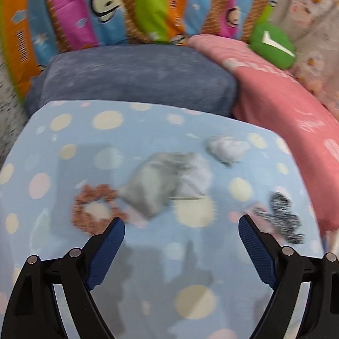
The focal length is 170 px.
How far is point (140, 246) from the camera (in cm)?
19.5
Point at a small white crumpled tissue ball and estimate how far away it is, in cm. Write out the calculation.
Position in the image: (225, 149)
Opposite edges: (206, 143), (243, 156)
Span in the image = √((243 - 206)² + (156 - 143)²) = 39 px
Real span ≈ 6.9 cm
Depth = focal length · real span / span in the image = 170 · 6.9 / 39 = 30.1 cm
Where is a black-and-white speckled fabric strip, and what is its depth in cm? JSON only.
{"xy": [283, 217], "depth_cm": 25.0}
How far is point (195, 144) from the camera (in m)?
0.311
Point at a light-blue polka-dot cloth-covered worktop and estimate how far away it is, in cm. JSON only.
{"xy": [152, 270], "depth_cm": 18.2}
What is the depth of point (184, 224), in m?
0.225
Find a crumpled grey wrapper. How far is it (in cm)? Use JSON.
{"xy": [152, 182], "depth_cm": 21.6}
